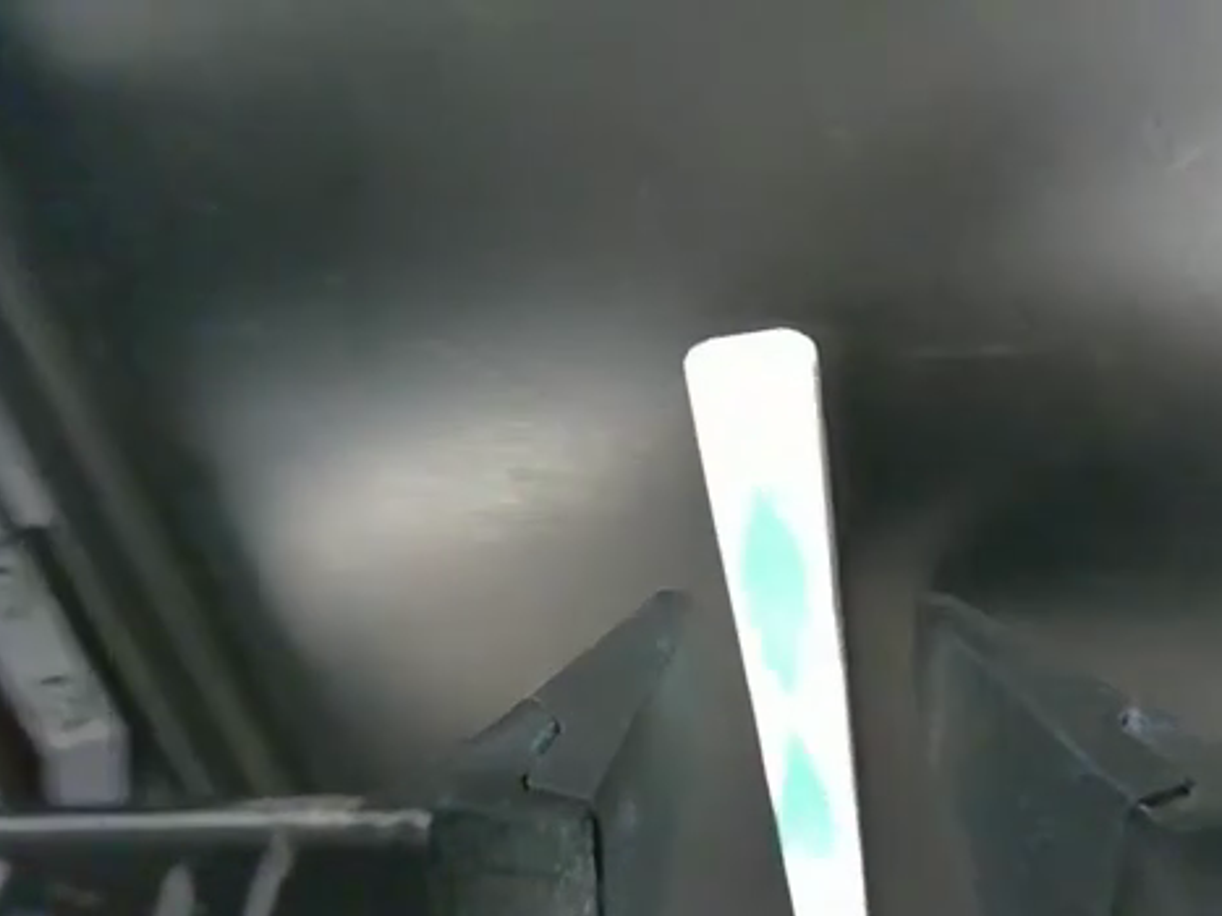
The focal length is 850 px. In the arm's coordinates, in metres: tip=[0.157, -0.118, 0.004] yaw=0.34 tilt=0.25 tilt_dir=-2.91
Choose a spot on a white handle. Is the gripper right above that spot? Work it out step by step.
White handle: pixel (773, 629)
Going straight down, the gripper lands at: (808, 618)
Error right in the image ≈ -0.005 m
Error up in the image ≈ -0.001 m
Image right, in the arm's axes = (cos(yaw), sin(yaw)) = (cos(0.34), sin(0.34)) = (0.943, 0.333)
Image up, in the arm's axes = (-sin(yaw), cos(yaw)) = (-0.333, 0.943)
Move = error right × image right + error up × image up = -0.005 × (0.943, 0.333) + (-0.001) × (-0.333, 0.943) = (-0.004, -0.003) m
Target = tip + move = (0.157, -0.118) + (-0.004, -0.003) = (0.153, -0.121) m
Distance to move = √((-0.004)² + (-0.003)²) = 0.005 m
Lined up (within 0.02 m)? 0.005 < 0.02, so yes
